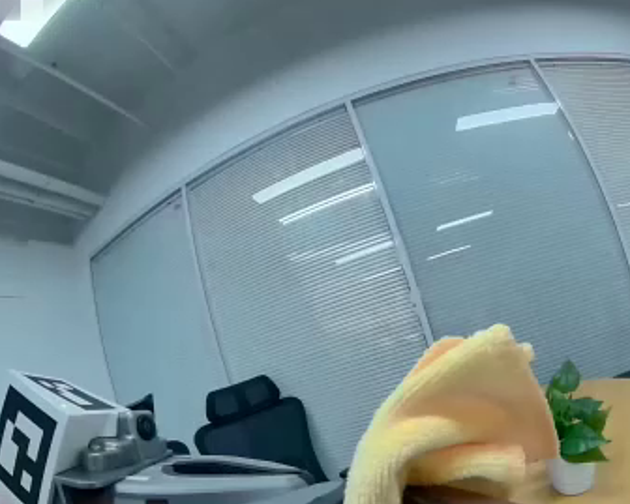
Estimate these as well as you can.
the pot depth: 24.7 cm
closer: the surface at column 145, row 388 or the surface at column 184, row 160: the surface at column 145, row 388
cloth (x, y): column 432, row 458
